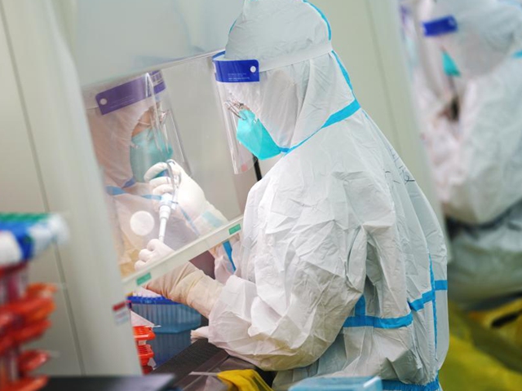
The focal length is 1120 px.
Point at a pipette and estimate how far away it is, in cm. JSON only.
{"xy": [168, 201], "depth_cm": 212.6}
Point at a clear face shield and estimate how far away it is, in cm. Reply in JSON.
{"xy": [241, 112], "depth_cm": 218.6}
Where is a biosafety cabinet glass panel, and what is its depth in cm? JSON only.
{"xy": [165, 158], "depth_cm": 214.1}
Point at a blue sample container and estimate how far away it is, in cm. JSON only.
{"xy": [165, 314], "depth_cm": 224.0}
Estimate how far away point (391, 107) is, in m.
2.79
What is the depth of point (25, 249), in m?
1.44
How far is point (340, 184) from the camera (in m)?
1.98
